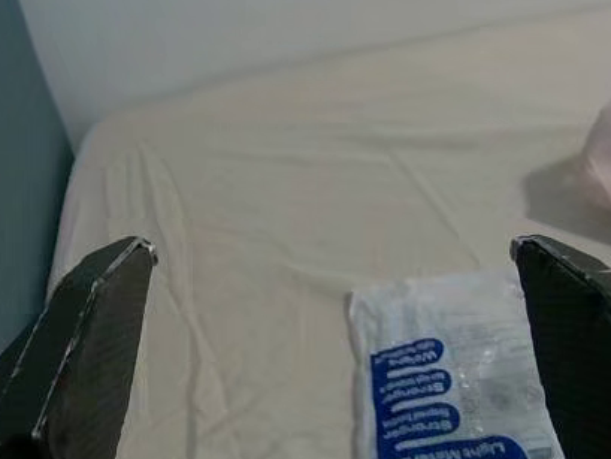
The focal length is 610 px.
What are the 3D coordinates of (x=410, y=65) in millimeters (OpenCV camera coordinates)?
(140, -221, 817)

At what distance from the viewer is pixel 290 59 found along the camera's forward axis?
837 millimetres

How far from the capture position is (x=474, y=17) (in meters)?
0.856

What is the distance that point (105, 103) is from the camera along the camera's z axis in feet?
2.671

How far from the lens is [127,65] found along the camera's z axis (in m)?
0.791

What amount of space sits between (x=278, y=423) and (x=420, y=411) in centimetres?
10.2

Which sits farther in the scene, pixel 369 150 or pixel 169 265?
pixel 369 150

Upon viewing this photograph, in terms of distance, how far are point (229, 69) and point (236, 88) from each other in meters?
0.030

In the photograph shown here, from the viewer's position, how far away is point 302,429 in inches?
17.43

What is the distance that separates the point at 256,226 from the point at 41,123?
282 mm

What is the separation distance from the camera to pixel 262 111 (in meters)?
0.778

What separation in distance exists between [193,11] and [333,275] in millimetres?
428

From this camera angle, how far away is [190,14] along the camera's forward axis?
773 mm

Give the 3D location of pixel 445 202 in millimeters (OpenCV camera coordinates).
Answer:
(135, -26, 596)

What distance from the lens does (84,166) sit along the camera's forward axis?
0.728m

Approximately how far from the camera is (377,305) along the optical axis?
20.01 inches

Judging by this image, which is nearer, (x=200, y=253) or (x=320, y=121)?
(x=200, y=253)

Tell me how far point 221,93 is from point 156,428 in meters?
0.487

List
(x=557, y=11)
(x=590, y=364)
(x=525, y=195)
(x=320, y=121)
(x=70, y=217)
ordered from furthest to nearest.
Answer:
(x=557, y=11) → (x=320, y=121) → (x=70, y=217) → (x=525, y=195) → (x=590, y=364)

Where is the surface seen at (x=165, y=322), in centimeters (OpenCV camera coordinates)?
(-12.2, 8.0, 53.4)

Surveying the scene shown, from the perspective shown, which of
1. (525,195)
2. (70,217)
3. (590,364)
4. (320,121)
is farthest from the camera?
(320,121)

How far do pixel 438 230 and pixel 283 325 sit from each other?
0.169 metres

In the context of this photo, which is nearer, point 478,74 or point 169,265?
point 169,265
